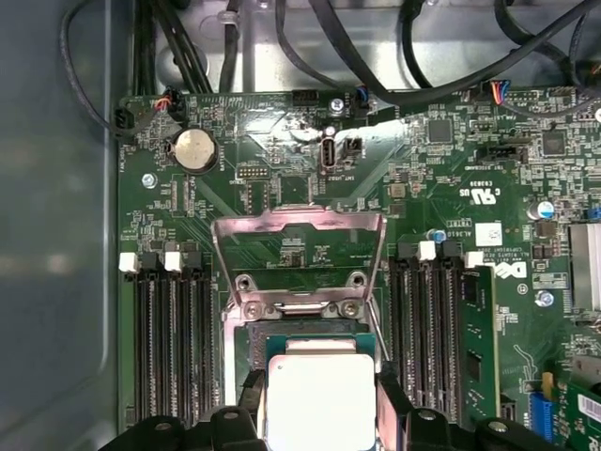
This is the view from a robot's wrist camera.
The green board near 283,193 is at a depth of 18.7 centimeters.
The estimated distance from the open socket near 270,328 to the chip near 319,385 is 3.4 centimeters.
The open socket near 270,328 lies at roughly 16.8 centimeters from the camera.
Of pixel 356,340 and pixel 479,212, the more distant from the viewpoint is pixel 479,212.
Seen from the camera, pixel 84,427 lies at a depth of 15.8 centimeters.
Taking the chip near 319,385 as the reference, pixel 581,211 is farther away by 3.9 centimeters.
